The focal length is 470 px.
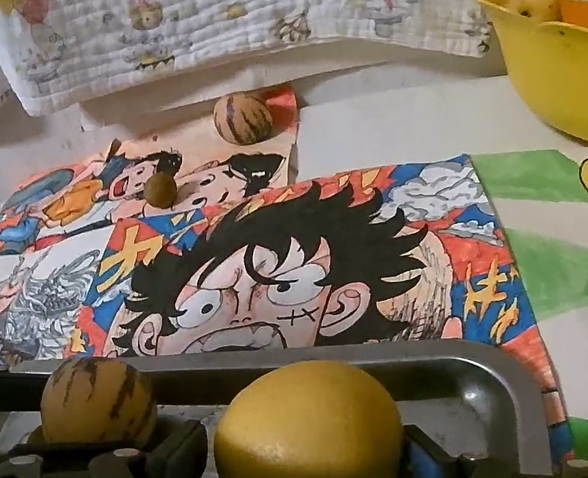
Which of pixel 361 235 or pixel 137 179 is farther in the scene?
pixel 137 179

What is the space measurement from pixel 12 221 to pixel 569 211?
19.95 inches

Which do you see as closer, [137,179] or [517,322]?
[517,322]

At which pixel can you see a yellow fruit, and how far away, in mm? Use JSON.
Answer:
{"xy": [309, 445], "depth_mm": 106}

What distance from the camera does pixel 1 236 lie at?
43.2 centimetres

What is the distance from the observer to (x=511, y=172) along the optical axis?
279 millimetres

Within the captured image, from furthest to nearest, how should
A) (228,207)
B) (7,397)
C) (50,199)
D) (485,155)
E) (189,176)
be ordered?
(50,199) → (189,176) → (228,207) → (485,155) → (7,397)

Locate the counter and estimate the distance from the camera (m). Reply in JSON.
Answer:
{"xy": [391, 131], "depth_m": 0.361}

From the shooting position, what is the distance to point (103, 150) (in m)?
0.500

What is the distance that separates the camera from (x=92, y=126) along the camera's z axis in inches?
17.70

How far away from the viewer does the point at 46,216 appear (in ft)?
1.450

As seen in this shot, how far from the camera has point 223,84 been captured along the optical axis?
1.404 ft

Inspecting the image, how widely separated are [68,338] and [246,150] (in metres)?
0.220

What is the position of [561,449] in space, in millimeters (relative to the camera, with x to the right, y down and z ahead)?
(94, 70, 134)

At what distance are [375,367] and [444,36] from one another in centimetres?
31.1

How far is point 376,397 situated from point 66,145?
1.633 ft

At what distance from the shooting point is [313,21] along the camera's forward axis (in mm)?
374

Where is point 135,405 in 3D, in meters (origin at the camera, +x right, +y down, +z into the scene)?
(-0.066, 0.066, 0.177)

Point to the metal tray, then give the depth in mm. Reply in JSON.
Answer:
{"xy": [505, 391], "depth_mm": 149}

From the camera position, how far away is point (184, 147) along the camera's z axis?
45.4 cm
